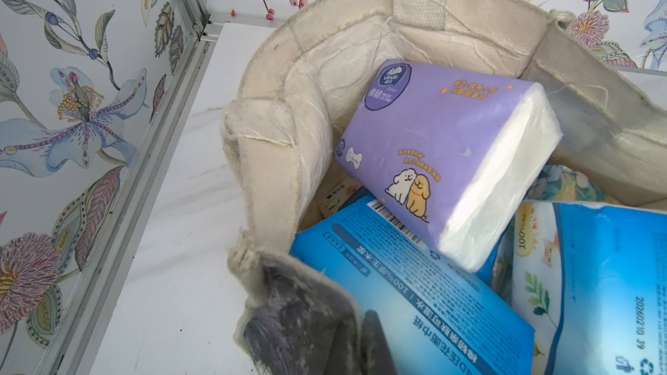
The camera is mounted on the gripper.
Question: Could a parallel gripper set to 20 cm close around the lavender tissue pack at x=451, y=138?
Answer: yes

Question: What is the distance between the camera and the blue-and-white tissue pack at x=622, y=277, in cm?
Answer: 16.2 cm

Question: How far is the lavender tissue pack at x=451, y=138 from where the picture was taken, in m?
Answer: 0.177 m

